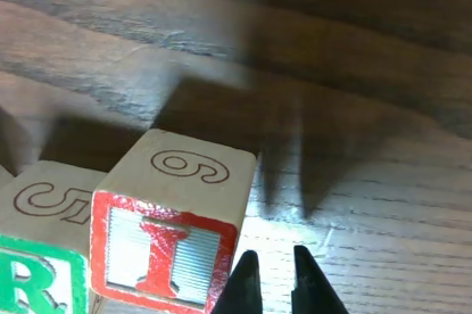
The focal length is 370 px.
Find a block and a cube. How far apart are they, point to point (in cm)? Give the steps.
Block: at (171, 196), depth: about 7.8 cm
Cube: at (22, 236), depth: about 8.3 cm
Difference across the image: about 3.6 cm
Depth difference = 8.3 - 7.8 = 0.5 cm
Straight-line distance = sqrt(difference across the image^2 + depth difference^2) = sqrt(3.6^2 + 0.5^2) = 3.6 cm
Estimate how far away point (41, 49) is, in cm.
9.0
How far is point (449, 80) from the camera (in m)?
0.085
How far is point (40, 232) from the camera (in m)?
0.084
